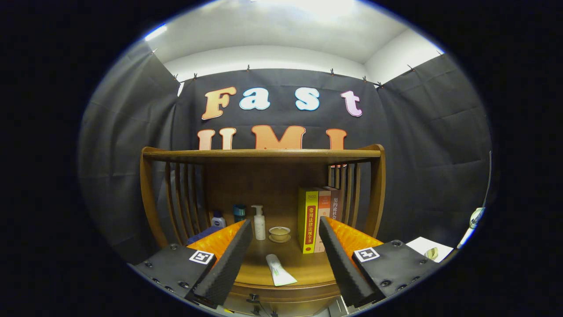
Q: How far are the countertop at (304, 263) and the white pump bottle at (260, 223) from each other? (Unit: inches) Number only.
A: 10.6
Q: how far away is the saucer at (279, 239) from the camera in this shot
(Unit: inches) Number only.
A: 20.9
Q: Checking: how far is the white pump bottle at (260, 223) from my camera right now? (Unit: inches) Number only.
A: 22.0
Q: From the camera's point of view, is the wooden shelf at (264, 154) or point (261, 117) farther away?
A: point (261, 117)
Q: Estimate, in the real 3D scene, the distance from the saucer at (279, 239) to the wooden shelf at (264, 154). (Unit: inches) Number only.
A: 18.7
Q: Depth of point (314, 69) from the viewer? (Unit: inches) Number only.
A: 46.1
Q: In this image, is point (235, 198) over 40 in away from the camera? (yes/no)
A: no
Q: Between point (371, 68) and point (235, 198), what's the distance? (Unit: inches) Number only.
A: 87.3
